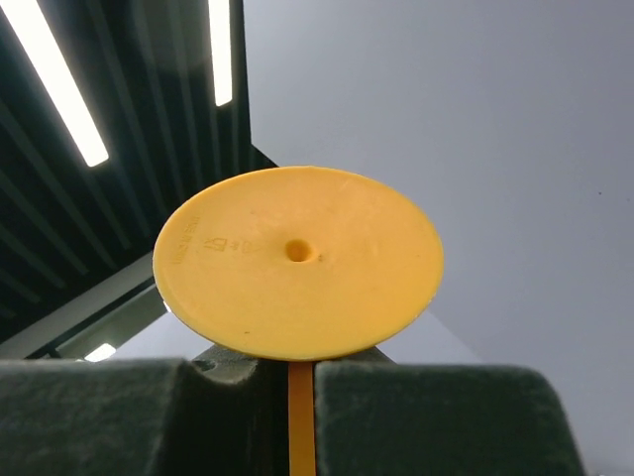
Q: The spot at (151, 46): more than 200cm from the lens or not? Return JSON.
A: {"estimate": false}
Q: Please give distance of the spot at (596, 346) from the spot at (47, 242). (Unit: centimeters) Return JSON.
A: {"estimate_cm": 215.9}
Q: Do you think the spot at (285, 247) or the spot at (20, 278) is closer to the camera? Return JSON.
A: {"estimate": "spot at (285, 247)"}
Q: how much farther is the spot at (47, 242) compared to the spot at (273, 374)
(Unit: centimeters) Return JSON.
A: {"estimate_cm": 176.6}
Q: quick q: the spot at (346, 17) under 100cm from the cam? Return JSON.
A: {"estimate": true}
Q: Quick one: depth of the spot at (596, 346), in centimeters? Return JSON.
A: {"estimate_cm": 66.9}
Q: In three-dimensional space, how far apart are the spot at (346, 17) and the spot at (285, 247), in centimeters? Return JSON.
A: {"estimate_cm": 59.3}
